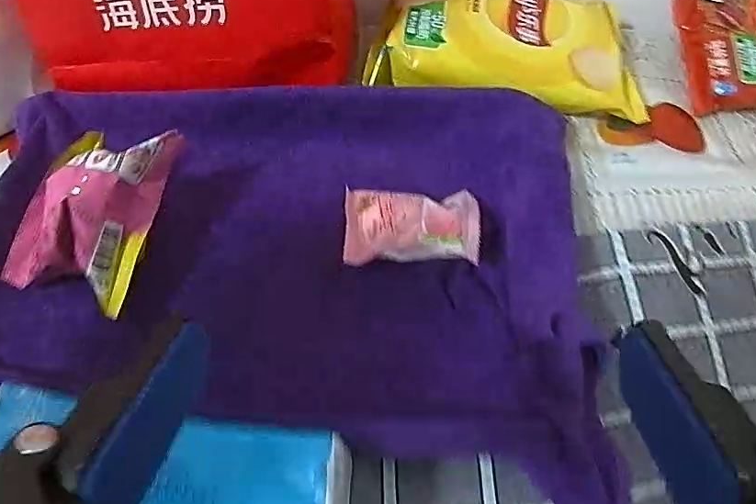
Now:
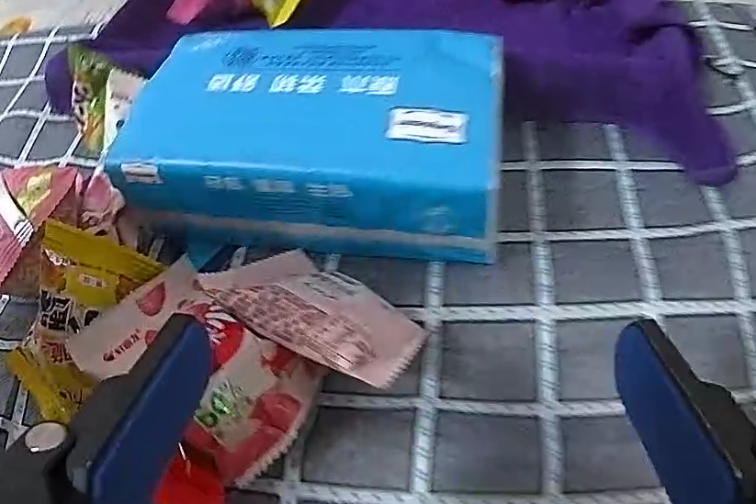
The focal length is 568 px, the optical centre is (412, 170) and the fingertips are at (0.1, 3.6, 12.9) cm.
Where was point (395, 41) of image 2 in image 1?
[212, 460]
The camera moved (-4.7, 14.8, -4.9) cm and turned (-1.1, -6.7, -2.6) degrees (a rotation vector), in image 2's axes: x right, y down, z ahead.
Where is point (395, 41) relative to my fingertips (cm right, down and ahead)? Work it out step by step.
Match in image 1: (212, 460)
Lens distortion: too large to triangulate
Depth by eye ≈ 23.1 cm
Right of the camera ≈ -0.7 cm
Down from the camera ≈ -5.4 cm
From the fingertips = (right, down, depth) − fingertips = (-0.7, -5.4, 23.1) − (0.1, 3.6, 12.9) = (-0.8, -9.0, 10.2) cm
Is that point where the fingertips would close? no
